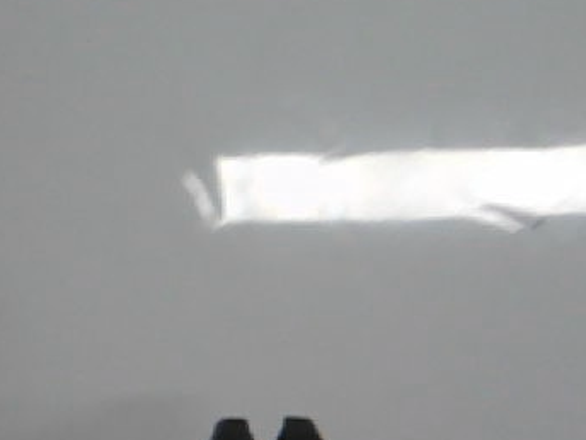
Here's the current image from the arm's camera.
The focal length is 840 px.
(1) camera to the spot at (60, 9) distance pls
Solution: 17.5 centimeters
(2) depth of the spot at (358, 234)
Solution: 17.7 centimeters
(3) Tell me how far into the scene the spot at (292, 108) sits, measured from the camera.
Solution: 17.9 centimeters
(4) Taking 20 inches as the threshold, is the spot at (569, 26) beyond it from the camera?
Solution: no
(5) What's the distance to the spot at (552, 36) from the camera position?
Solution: 19.3 centimeters
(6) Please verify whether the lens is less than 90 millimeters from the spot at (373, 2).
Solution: no
